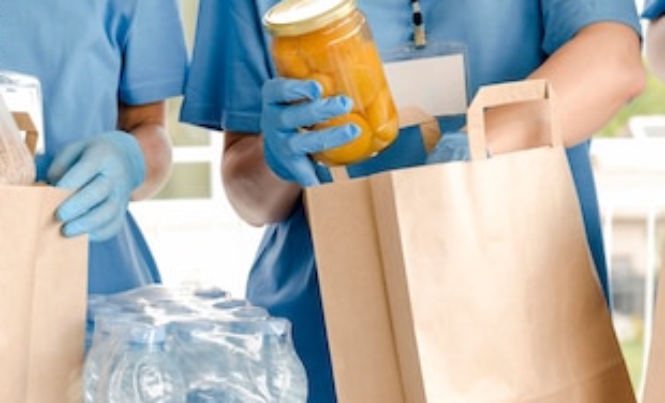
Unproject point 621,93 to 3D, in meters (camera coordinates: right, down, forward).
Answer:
(0.35, -0.13, 1.72)

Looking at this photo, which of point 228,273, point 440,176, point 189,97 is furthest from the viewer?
point 228,273

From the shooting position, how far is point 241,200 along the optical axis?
75.6 inches

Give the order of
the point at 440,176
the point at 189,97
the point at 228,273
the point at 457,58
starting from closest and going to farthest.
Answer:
the point at 440,176
the point at 457,58
the point at 189,97
the point at 228,273

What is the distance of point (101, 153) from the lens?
1561 millimetres

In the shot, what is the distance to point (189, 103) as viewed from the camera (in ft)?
6.40

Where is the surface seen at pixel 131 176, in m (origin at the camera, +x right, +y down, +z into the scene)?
(-0.22, -0.03, 1.62)

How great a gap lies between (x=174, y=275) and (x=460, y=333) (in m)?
3.46

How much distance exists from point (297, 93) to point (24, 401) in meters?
0.41

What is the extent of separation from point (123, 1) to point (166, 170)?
24 cm

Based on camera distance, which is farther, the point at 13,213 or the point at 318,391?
the point at 318,391

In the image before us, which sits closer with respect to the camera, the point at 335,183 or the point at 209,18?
the point at 335,183

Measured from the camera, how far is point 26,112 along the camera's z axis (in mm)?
1586

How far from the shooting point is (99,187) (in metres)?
1.47

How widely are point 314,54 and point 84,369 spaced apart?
391mm

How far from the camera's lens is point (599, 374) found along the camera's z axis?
150 cm

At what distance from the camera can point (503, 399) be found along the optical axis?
141 centimetres

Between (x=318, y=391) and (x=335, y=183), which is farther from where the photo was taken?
(x=318, y=391)

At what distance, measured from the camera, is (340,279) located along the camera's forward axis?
1.40m

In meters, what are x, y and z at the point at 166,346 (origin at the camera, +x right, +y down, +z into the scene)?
(-0.16, 0.14, 1.43)

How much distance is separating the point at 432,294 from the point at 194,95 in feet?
2.27

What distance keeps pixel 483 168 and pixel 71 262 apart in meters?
0.42

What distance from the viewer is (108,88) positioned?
6.45 ft
